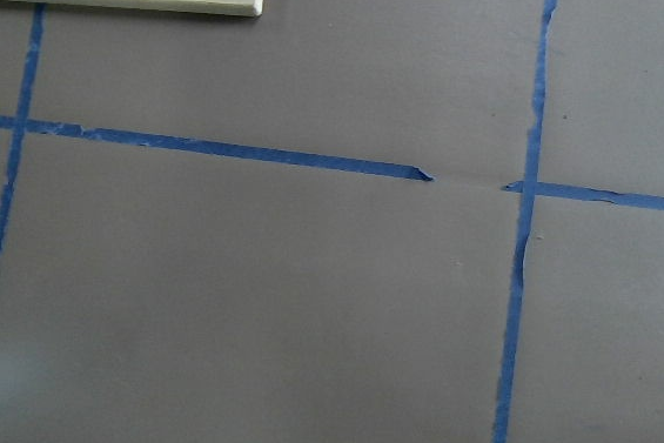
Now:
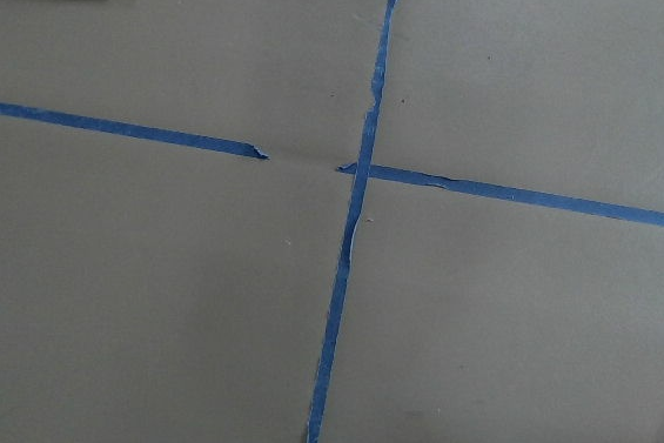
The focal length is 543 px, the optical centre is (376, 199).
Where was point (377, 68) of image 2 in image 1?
[537, 85]
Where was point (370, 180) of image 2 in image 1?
[538, 197]
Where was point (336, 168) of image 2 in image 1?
[503, 187]
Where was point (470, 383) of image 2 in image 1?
[650, 394]
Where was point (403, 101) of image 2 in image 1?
[565, 117]
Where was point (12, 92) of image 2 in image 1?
[162, 122]
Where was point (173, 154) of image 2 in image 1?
[336, 180]
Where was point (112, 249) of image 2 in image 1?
[280, 279]
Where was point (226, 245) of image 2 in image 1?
[397, 269]
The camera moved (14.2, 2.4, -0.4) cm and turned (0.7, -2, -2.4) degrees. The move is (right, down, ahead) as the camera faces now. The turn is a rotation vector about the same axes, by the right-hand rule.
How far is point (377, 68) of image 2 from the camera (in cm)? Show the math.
Match in image 1: (537, 85)
Lens distortion: small
Corrected for the turn = (537, 85) rotated by (-0.7, 2, 2.4) degrees = (562, 98)
Shift in x = 562 − 377 = 185 px
Pixels from centre = 562 − 376 = 186 px
Depth = (focal length × move right − pixels from centre × move ahead) / shift = (543 × 14.2 − 186 × (-0.4)) / 185 = (7710.6 − (-74.4)) / 185 = 7785 / 185 = 42.1 cm
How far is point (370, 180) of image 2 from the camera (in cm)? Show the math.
Match in image 1: (538, 197)
Lens distortion: small
Corrected for the turn = (538, 197) rotated by (-0.7, 2, 2.4) degrees = (559, 211)
Shift in x = 559 − 370 = 189 px
Pixels from centre = 559 − 376 = 183 px
Depth = (focal length × move right − pixels from centre × move ahead) / shift = (543 × 14.2 − 183 × (-0.4)) / 189 = (7710.6 − (-73.2)) / 189 = 7783.8 / 189 = 41.2 cm
